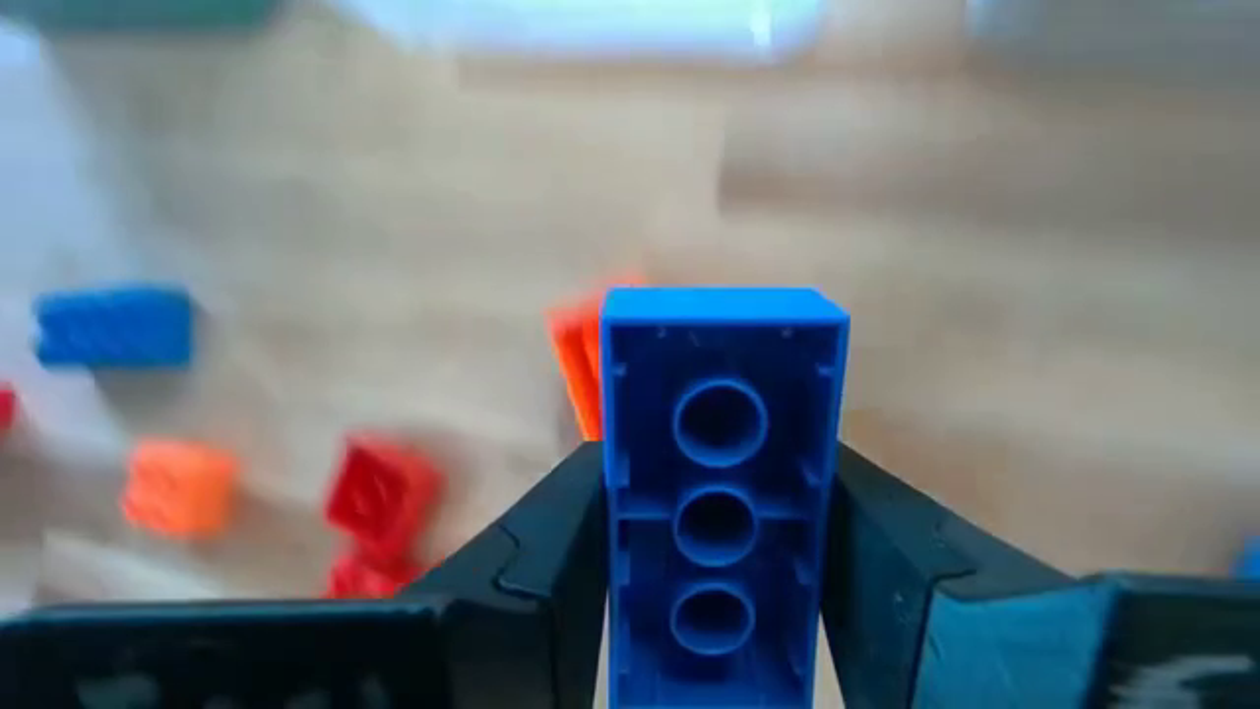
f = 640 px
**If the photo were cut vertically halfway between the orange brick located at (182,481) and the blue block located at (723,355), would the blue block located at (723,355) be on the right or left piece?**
right

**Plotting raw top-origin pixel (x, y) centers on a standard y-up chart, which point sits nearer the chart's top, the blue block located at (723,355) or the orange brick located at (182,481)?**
the orange brick

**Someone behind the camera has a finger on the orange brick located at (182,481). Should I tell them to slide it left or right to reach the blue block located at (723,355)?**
right

